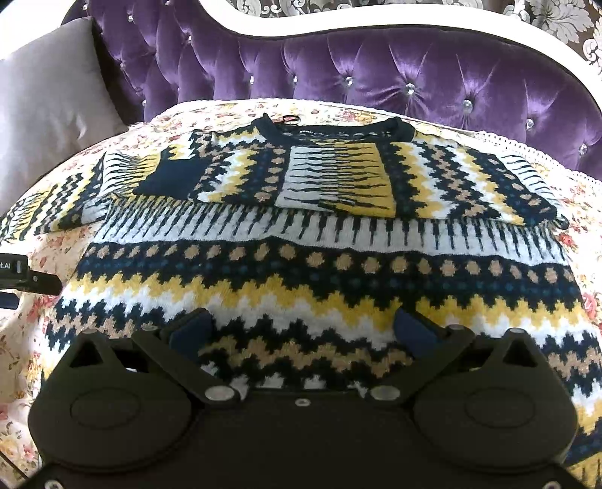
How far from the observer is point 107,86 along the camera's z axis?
44.3cm

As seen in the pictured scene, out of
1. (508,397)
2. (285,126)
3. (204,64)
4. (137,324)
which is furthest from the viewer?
(204,64)

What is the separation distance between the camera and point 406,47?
29.8cm

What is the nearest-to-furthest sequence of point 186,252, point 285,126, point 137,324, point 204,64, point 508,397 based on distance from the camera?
point 508,397 < point 137,324 < point 186,252 < point 285,126 < point 204,64

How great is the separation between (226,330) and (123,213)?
6.56 inches

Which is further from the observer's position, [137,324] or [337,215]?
[337,215]

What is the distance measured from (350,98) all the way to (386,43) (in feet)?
0.347

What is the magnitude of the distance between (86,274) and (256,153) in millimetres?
193

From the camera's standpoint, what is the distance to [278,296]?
149 millimetres

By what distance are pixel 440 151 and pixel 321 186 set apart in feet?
0.459

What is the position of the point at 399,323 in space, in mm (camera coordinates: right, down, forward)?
(45, 36, 125)

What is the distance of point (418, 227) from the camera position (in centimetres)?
18.1

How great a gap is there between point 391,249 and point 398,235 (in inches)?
0.57

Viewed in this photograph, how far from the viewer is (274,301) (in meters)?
0.146

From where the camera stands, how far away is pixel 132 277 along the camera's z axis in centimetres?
16.6

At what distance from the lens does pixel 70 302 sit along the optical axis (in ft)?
0.495

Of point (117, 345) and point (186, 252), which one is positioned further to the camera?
point (186, 252)

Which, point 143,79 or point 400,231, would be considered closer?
point 400,231

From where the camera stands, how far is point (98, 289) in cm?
16.0

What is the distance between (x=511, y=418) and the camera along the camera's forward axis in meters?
0.038

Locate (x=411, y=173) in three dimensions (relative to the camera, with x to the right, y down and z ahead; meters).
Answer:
(0.092, -0.065, 0.226)

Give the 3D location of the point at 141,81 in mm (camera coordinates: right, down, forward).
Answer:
(-379, -387, 486)

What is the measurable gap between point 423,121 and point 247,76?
1.084ft
